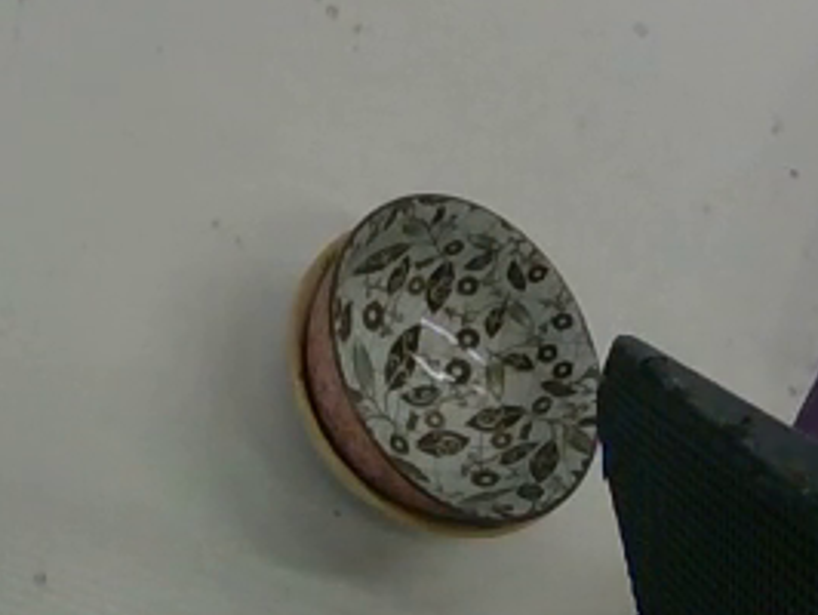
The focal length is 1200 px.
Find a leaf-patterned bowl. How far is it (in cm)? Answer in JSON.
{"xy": [447, 364], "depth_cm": 46.2}
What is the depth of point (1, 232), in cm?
44.3
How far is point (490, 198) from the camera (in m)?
0.537
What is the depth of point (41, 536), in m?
0.398
